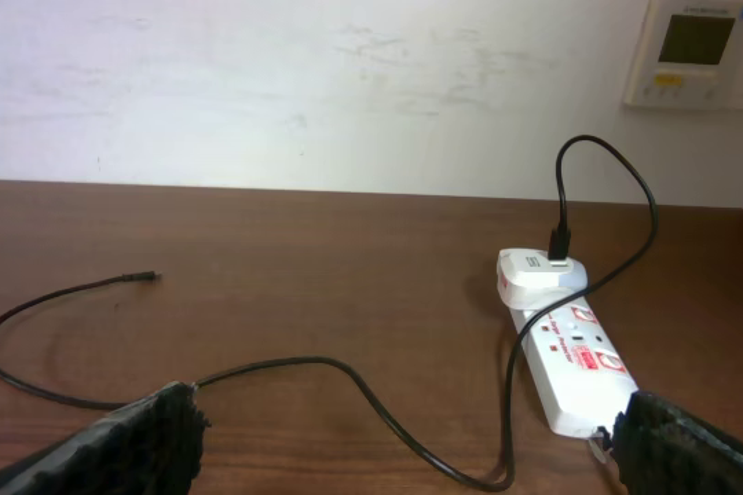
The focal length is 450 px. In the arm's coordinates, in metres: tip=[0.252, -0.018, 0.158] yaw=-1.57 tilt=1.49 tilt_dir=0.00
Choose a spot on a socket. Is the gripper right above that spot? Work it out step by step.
Socket: pixel (571, 352)
Spot straight below the gripper: below the image
Gap right in the image ≈ 0.122 m
Gap up in the image ≈ 0.183 m
Image right, in the arm's axes = (cos(yaw), sin(yaw)) = (cos(-1.57), sin(-1.57)) = (0.001, -1.000)
Image up, in the arm's axes = (-sin(yaw), cos(yaw)) = (1.000, 0.001)
Move = gap right × image right + gap up × image up = 0.122 × (0.001, -1.000) + 0.183 × (1.000, 0.001) = (0.183, -0.122) m
Target = tip + move = (0.252, -0.018) + (0.183, -0.122) = (0.435, -0.140) m
Distance to move = √(0.183² + (-0.122)²) = 0.220 m
Lined up (within 0.02 m)? 0.220 ≥ 0.02, so no
